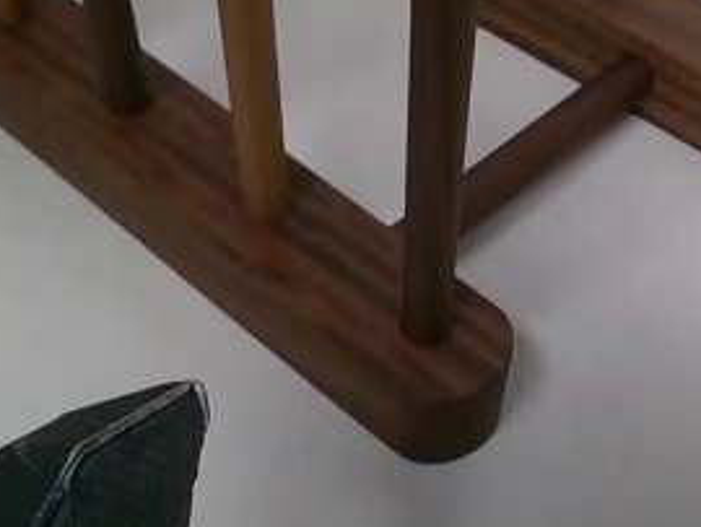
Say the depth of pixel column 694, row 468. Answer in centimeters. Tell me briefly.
Looks like 15.7 cm.
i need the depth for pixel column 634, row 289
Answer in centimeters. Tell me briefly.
18.5 cm or so.
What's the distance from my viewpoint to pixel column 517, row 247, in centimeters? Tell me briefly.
Pixel column 517, row 247 sits about 19.4 cm away.
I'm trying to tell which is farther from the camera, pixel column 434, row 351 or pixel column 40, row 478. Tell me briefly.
Farther: pixel column 434, row 351
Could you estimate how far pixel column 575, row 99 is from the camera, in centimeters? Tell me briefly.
Maybe 20.9 cm.
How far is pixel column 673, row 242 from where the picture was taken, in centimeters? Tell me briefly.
Roughly 19.4 cm.
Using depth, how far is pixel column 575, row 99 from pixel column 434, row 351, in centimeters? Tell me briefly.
7.6 cm or so.
